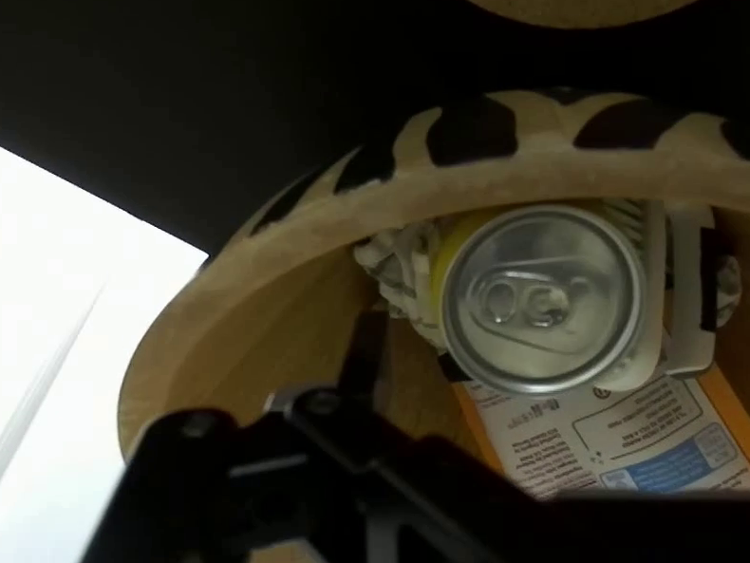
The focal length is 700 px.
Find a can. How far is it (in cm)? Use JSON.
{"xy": [537, 274], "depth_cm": 17.9}
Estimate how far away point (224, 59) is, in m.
0.31
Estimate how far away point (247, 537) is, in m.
0.11
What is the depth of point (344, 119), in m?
0.33
